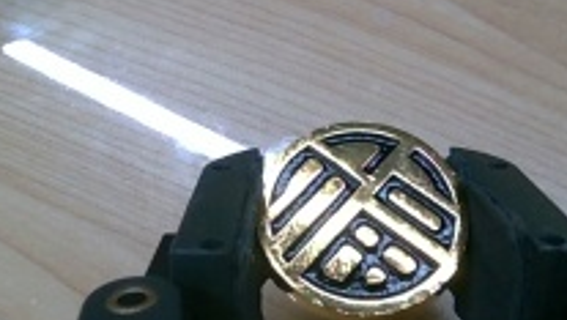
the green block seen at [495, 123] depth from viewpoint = Not visible.
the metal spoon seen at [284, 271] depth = Can't see any metal spoon.
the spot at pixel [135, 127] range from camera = 0.143 m.
